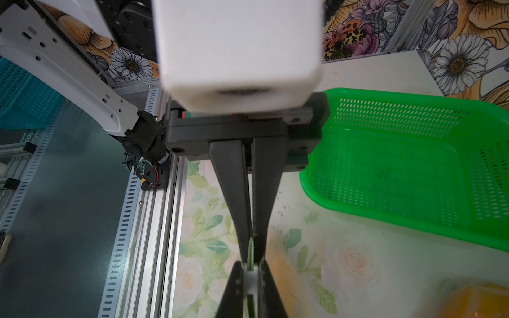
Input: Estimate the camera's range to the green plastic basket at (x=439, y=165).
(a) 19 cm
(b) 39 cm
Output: b
